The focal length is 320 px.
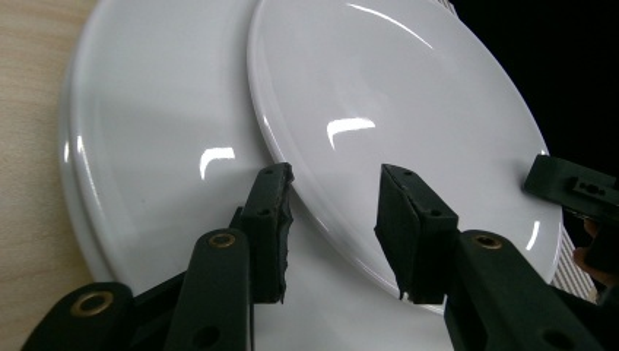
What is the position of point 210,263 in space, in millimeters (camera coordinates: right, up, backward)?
(-19, -17, -60)

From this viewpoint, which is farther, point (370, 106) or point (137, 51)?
point (370, 106)

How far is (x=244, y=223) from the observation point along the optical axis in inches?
2.75

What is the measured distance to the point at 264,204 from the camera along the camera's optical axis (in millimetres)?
73

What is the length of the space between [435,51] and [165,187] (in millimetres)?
201

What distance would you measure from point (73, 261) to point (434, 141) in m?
0.175

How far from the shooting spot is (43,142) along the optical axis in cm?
8.6

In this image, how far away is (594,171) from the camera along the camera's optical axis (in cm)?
17.7

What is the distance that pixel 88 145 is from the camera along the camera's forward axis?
0.077m

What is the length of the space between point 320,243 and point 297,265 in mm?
11

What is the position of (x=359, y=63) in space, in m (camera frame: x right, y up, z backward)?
(0.028, 0.060, -0.171)

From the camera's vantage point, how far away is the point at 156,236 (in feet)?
0.241

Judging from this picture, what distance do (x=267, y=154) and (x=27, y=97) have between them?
69mm

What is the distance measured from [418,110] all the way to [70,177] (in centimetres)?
17.1

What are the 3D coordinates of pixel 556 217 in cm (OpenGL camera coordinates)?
(15.1, -2.6, -19.0)

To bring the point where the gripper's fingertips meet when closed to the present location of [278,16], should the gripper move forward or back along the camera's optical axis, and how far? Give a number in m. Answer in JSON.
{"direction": "forward", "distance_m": 0.024}

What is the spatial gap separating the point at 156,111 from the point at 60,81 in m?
0.034

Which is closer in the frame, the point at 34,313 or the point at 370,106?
the point at 34,313

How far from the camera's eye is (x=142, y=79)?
90 millimetres

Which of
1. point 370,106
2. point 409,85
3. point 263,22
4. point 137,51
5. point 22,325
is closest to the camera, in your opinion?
point 22,325

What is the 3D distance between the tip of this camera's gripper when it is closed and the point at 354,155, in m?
0.029

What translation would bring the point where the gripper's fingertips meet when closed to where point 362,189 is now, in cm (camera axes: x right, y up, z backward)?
(1.1, 0.1, -1.3)

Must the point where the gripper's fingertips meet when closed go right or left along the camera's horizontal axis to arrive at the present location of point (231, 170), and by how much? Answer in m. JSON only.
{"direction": "left", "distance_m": 0.033}

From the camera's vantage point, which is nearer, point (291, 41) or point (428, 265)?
point (428, 265)

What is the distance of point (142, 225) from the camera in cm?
7.2

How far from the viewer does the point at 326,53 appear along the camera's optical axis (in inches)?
6.13

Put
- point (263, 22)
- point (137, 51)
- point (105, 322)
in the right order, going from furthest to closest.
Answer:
point (263, 22) > point (137, 51) > point (105, 322)
